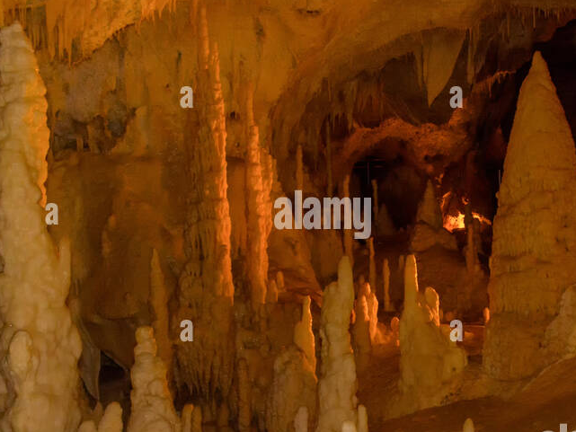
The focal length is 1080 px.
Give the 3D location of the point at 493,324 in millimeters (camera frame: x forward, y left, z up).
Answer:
(13088, -2521, -1332)

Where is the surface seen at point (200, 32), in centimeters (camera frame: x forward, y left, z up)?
(1642, 131, 276)

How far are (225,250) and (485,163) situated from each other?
44.3 ft

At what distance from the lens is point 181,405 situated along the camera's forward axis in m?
15.9

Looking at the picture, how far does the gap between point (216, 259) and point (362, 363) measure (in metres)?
2.64

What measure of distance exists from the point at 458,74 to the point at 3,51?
16303mm

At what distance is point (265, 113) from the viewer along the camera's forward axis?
18.5 metres

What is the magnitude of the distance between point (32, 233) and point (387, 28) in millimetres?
10957

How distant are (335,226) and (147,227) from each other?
26.5 feet

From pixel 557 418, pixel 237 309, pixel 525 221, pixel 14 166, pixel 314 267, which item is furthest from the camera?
pixel 314 267

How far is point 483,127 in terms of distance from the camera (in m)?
27.7

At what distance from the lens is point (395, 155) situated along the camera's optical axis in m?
28.9

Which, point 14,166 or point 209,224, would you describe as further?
point 209,224

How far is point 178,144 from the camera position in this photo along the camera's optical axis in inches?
681

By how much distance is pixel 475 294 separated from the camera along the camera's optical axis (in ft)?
75.2

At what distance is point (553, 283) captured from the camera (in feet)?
42.0

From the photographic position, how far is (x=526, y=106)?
12.9 m

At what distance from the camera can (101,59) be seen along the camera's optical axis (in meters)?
16.8

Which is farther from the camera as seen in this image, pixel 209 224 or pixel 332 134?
pixel 332 134

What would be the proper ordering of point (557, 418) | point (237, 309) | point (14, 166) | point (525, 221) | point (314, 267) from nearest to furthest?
point (14, 166) < point (557, 418) < point (525, 221) < point (237, 309) < point (314, 267)

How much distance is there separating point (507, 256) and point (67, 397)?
20.5 ft

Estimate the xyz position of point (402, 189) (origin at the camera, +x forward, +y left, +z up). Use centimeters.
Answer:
(2954, -314, 74)

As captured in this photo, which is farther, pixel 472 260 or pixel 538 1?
pixel 472 260
